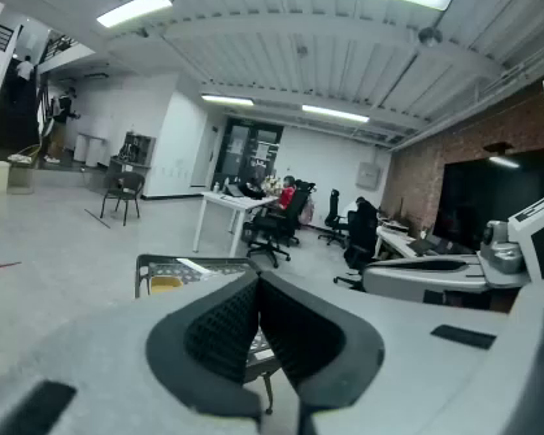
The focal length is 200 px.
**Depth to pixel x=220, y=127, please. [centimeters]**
Around 488.1 centimeters.

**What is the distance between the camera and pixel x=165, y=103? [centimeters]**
Maybe 320.6 centimeters.

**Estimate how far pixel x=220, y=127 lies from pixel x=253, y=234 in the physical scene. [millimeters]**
The distance is about 3457 millimeters.

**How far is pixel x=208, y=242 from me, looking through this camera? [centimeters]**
Depth: 276.4 centimeters.

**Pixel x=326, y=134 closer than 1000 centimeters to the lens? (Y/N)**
Y

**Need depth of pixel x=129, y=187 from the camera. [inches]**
Somewhere near 96.3 inches.

